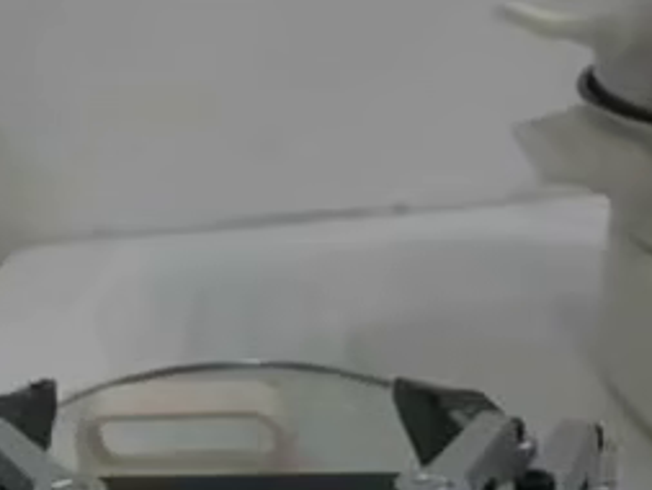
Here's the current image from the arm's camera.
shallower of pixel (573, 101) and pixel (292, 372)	Pixel (292, 372)
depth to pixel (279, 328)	52 centimeters
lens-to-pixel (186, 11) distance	65 centimeters
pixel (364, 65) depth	67 centimeters
